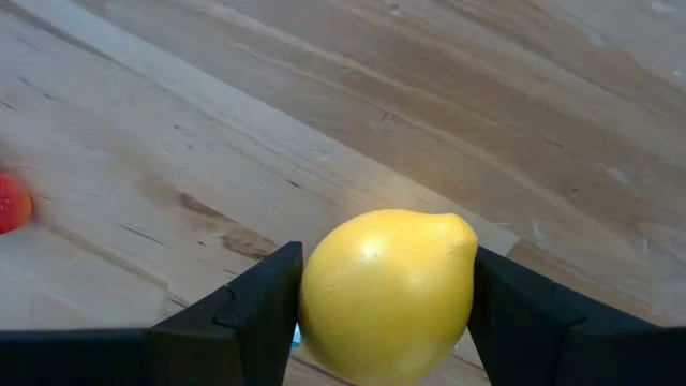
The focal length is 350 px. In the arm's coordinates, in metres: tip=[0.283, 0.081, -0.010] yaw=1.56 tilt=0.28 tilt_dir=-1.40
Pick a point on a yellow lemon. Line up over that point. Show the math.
Yellow lemon: at (387, 290)
Where the gripper would land: (383, 251)
Error right in the picture: about 0.007 m
Error up in the picture: about 0.010 m (as if seen from straight overhead; perspective puts the point's pixel below the landing spot)
Picture right, in the arm's axes = (cos(yaw), sin(yaw)) = (cos(1.56), sin(1.56)) = (0.011, 1.000)
Picture up, in the arm's axes = (-sin(yaw), cos(yaw)) = (-1.000, 0.011)
Move = error right * picture right + error up * picture up = 0.007 * (0.011, 1.000) + 0.010 * (-1.000, 0.011) = (-0.010, 0.007) m
New position = tip + move = (0.283, 0.081) + (-0.010, 0.007) = (0.273, 0.088) m
Distance to move = sqrt((-0.010)^2 + 0.007^2) = 0.012 m
Lined up to begin with (within 0.02 m)? 0.012 < 0.02, so yes
